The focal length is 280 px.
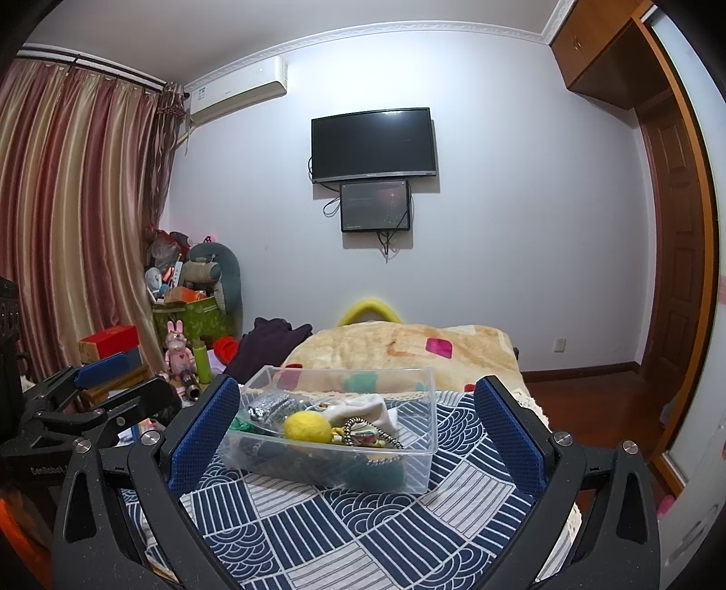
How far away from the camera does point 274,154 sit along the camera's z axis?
1.640 meters

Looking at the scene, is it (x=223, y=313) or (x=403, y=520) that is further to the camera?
(x=223, y=313)

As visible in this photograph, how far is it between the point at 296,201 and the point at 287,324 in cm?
89.4

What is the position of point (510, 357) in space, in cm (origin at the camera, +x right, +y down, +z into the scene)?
(49.5, 17.8, 78.0)

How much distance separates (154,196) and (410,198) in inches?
74.45

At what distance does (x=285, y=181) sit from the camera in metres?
1.663

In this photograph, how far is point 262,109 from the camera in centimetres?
158.8

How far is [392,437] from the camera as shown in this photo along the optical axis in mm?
284

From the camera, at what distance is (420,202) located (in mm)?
1519

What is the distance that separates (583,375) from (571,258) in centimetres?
85.7

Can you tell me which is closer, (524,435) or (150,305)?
(524,435)

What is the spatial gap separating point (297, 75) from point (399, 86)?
0.736 m

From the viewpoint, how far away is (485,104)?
128.5 cm

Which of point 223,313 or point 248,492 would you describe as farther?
point 223,313

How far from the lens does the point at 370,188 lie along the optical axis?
1.496m

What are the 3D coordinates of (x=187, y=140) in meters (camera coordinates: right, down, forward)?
(-1.395, -1.346, 1.752)

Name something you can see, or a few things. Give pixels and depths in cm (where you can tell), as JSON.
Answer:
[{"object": "beaded band", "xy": [370, 431]}, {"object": "yellow felt ball", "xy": [307, 427], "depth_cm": 25.5}, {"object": "clear plastic box", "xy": [409, 468]}, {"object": "beige blanket", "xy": [399, 350], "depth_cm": 82.2}, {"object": "blue-and-white patterned cloth", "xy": [354, 536], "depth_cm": 19.3}, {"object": "white cloth", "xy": [363, 406], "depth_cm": 29.1}]

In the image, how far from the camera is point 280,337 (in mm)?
972
